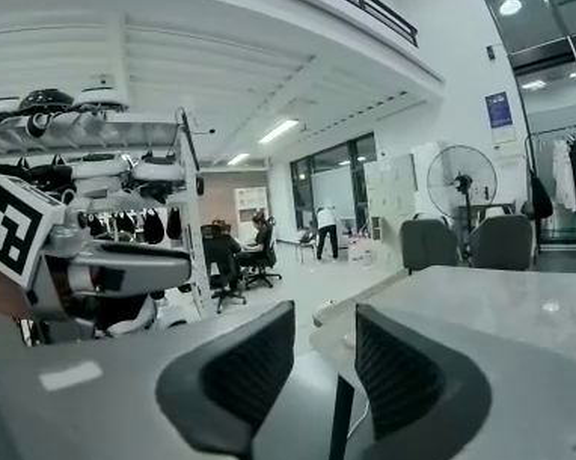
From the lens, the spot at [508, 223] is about 1.00 m away.
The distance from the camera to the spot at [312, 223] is 5.18 m.
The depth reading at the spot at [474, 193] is 2.33 m.
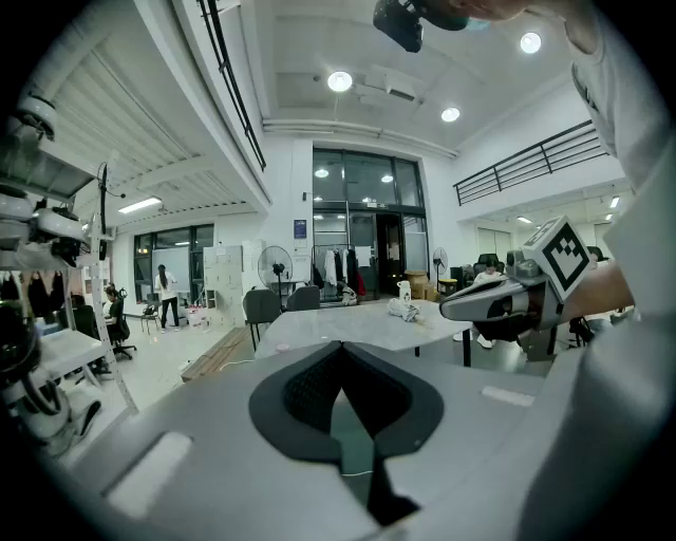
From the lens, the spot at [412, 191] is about 4.61 m away.
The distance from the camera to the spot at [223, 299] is 2.84 m.
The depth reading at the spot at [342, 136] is 3.74 m.
